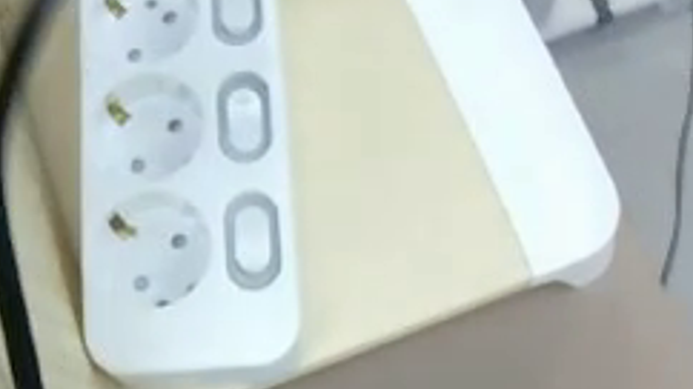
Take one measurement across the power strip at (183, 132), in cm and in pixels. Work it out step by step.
True size ~ 7.1 cm
Opposite edges: (85, 135), (289, 130)
Apparent size = sqrt((289 - 85)**2 + (135 - 130)**2) = 204 px
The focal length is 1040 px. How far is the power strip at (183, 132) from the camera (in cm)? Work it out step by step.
Depth = focal length * true size / apparent size = 1040 * 7.1 / 204 = 36.2 cm
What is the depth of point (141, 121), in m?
0.352
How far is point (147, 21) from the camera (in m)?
0.357
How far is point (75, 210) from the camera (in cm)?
37.0
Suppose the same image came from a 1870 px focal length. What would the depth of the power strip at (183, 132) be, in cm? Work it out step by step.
Depth = focal length * true size / apparent size = 1870 * 7.1 / 204 = 65.1 cm
